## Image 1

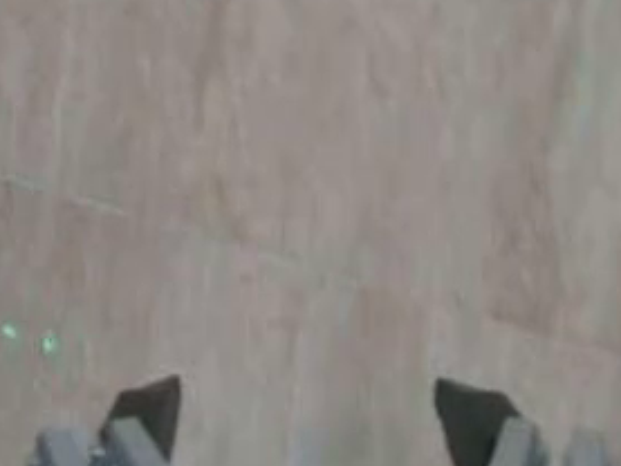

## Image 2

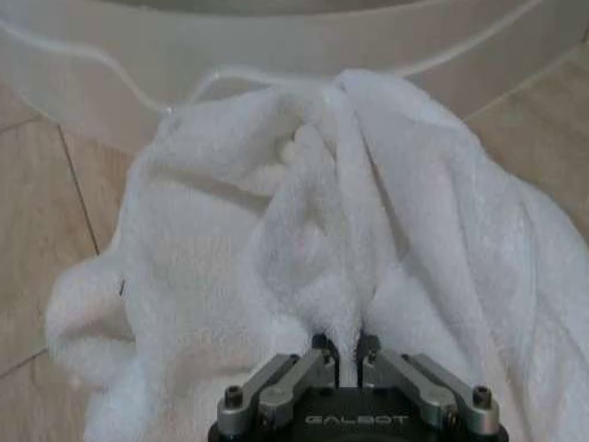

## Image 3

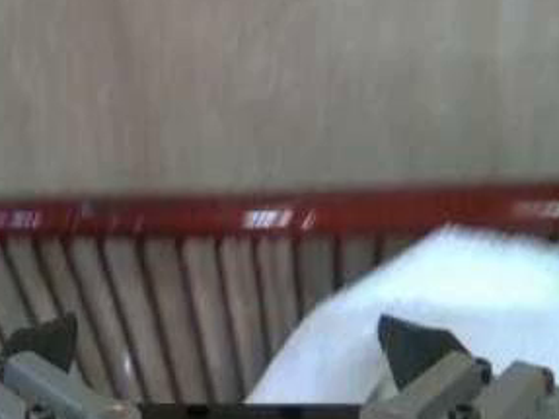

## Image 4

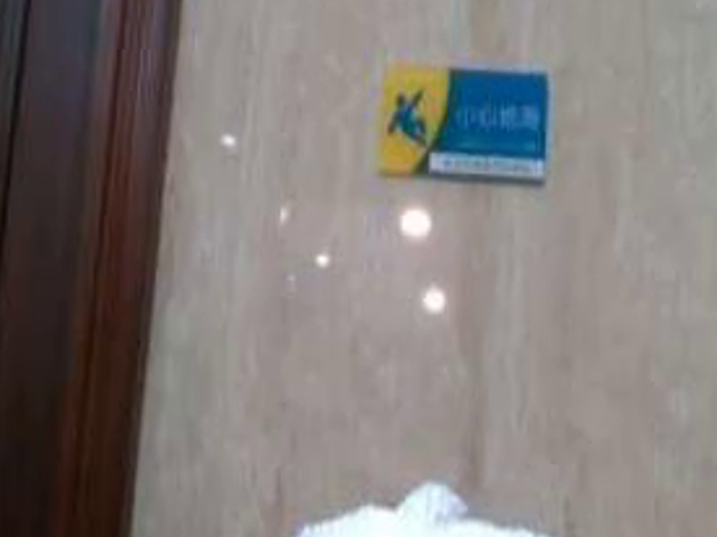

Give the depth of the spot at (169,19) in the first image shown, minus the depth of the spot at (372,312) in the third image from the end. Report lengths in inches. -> 5.6 inches
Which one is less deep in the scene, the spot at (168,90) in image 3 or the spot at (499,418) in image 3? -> the spot at (499,418) in image 3
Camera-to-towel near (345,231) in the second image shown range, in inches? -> 7.8 inches
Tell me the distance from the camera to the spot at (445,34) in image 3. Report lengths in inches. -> 9.7 inches
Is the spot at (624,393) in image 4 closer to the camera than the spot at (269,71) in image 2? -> nope
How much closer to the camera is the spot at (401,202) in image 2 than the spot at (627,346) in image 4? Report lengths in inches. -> 15.2 inches
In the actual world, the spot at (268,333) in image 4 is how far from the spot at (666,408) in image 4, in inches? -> 11.1 inches
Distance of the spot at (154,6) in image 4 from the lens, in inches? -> 26.8 inches
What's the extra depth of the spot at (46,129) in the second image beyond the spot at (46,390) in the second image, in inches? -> 7.5 inches
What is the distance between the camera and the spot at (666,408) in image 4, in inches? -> 22.3 inches
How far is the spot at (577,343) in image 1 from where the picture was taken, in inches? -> 13.9 inches
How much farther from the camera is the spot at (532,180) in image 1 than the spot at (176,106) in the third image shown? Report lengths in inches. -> 2.5 inches
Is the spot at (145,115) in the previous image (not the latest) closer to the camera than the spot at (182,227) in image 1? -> yep
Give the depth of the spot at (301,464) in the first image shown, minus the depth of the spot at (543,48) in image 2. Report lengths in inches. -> -7.8 inches
